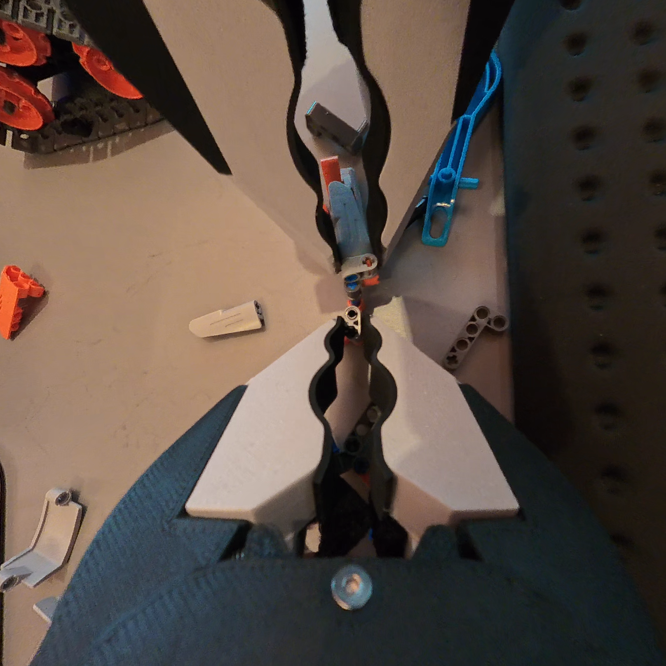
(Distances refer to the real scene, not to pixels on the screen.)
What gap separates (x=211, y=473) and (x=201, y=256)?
0.153m

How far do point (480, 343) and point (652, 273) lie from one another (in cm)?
6.4

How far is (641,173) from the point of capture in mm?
122

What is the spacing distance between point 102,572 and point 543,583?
71mm

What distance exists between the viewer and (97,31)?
73 mm

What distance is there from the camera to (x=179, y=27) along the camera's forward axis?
74 millimetres

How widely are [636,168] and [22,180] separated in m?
0.353

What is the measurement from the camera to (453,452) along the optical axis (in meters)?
0.071

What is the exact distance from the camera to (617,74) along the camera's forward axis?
0.434 ft

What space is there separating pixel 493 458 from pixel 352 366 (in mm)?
95

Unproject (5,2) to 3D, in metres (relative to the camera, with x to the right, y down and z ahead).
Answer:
(-0.146, -0.147, 0.173)

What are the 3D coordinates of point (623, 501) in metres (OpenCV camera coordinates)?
(0.099, 0.058, 0.102)

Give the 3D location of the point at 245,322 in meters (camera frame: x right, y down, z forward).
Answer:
(-0.043, -0.004, 0.173)

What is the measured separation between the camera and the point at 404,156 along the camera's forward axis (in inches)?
4.00

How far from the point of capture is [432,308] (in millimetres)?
154

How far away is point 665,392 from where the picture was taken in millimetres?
105

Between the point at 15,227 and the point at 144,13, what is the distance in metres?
0.246

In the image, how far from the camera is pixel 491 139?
16.3 cm
